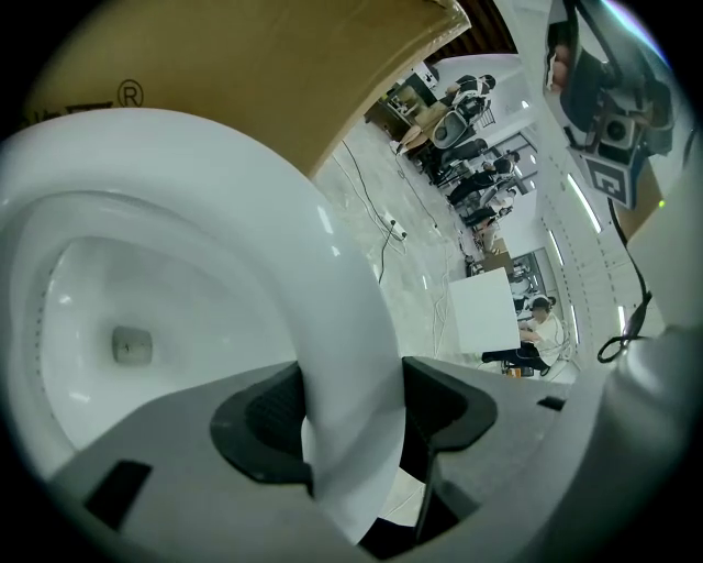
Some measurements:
Taking depth into account, the spot at pixel x=480, y=290 and the spot at pixel x=321, y=364 are 180 cm apart.
The 3D distance between the spot at pixel x=364, y=310 and the spot at pixel x=435, y=277 comes to 148 cm.
The front-to-back separation from the spot at pixel x=270, y=196 back to the spot at pixel x=480, y=290 is 131 cm.
The spot at pixel x=435, y=277 has a depth from the camera of 139 cm.
